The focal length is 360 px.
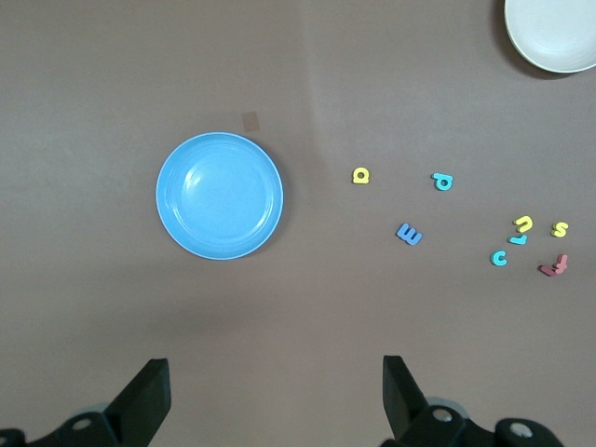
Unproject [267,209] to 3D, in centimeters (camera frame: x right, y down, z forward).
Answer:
(-5.3, -3.0, 58.0)

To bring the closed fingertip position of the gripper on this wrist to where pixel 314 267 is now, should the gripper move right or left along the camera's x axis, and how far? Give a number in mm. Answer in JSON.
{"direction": "right", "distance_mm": 32}

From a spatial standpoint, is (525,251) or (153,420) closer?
(153,420)

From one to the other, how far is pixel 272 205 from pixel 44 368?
1.594 feet

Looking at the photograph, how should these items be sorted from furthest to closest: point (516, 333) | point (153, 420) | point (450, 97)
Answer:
1. point (516, 333)
2. point (450, 97)
3. point (153, 420)

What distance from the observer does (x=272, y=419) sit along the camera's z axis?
629 mm

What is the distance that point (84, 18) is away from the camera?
55.3 cm

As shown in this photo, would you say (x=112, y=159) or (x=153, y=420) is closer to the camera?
(x=153, y=420)

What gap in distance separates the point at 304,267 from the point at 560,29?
0.54m

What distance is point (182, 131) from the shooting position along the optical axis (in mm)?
573

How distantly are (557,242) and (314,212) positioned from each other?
0.41 m

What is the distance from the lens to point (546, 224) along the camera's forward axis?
1.948ft

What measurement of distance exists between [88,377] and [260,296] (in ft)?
1.09

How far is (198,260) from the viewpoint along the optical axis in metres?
0.60

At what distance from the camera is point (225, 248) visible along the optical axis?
1.906ft

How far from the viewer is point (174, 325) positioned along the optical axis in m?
0.61

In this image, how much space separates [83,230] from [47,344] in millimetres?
209

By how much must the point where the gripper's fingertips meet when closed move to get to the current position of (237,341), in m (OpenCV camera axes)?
(-0.097, 0.131, 0.448)

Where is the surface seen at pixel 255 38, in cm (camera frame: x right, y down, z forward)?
(-7.0, -29.4, 55.8)

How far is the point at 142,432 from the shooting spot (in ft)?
0.41

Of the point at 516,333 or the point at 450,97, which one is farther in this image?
the point at 516,333

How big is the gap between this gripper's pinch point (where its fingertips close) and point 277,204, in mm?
418

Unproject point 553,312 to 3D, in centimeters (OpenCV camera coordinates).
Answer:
(43.2, 14.5, 61.1)

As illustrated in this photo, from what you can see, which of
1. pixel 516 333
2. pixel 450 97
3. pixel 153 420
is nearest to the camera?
pixel 153 420

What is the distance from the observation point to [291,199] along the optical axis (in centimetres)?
58.7

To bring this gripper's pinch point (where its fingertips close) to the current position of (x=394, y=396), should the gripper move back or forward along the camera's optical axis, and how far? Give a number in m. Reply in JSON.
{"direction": "back", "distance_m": 0.033}

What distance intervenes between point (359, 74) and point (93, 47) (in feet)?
1.37
